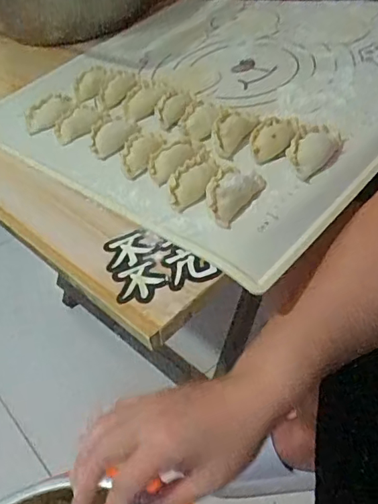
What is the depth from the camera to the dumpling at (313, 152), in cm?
42.9
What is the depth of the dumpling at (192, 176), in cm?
42.3
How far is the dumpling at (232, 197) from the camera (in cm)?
40.3
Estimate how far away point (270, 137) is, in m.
0.440
